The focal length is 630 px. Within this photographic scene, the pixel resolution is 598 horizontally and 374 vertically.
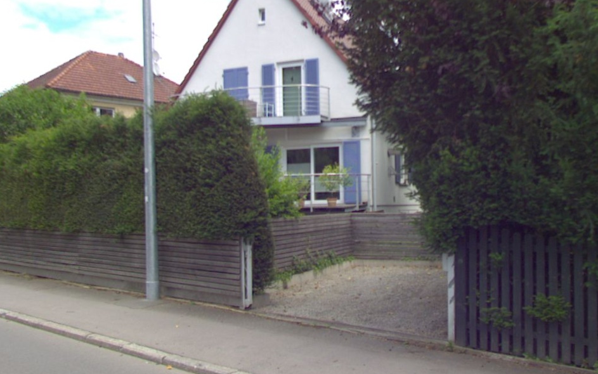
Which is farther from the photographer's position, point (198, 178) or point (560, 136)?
point (198, 178)

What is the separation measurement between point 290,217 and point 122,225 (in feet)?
9.72

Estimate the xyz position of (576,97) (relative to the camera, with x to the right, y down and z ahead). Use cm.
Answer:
(267, -84, 610)

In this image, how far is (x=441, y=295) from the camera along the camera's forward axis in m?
10.0

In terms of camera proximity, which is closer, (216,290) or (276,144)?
(216,290)

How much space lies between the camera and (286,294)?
10377 millimetres

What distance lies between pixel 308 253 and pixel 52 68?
3124 cm

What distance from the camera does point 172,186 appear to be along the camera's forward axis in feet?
32.1

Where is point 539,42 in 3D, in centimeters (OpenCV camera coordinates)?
(210, -122, 555)

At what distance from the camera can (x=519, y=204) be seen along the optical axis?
6.14 m

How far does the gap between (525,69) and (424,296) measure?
16.5 feet

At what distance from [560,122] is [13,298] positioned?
9063mm

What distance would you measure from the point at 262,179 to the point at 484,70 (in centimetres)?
429

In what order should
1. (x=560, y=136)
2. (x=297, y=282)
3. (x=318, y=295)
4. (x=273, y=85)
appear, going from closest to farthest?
(x=560, y=136) < (x=318, y=295) < (x=297, y=282) < (x=273, y=85)

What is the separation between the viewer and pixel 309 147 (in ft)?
74.2

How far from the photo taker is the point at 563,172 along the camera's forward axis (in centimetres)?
613

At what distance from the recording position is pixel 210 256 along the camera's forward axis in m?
9.41

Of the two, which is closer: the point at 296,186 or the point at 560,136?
the point at 560,136

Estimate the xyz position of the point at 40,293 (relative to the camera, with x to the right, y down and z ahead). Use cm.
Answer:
(-464, 186, 1137)

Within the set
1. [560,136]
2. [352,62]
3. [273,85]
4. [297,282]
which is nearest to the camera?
[560,136]

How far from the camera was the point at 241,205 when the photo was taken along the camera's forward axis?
891 cm

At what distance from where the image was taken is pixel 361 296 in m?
9.88

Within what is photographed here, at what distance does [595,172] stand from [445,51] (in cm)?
170
